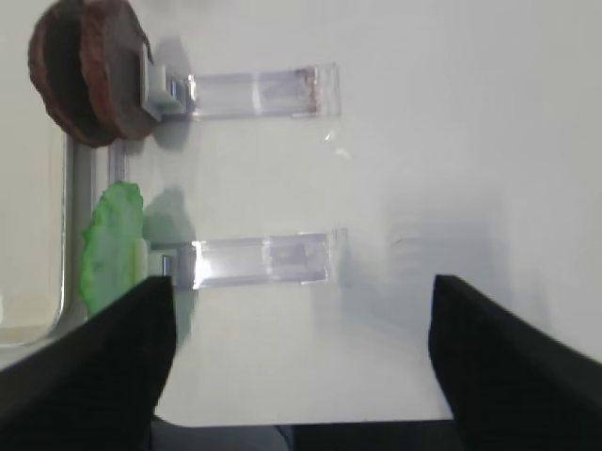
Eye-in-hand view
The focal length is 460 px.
Q1. How far in front of the tool tip does the meat patties near 89,70 sit along the gripper's pointing direction, ignoring sideways offset? A rough figure will do.
A1. 17 cm.

Q2. Before grasping the meat patties near 89,70, should you move the gripper right? (Y/N)
A2. N.

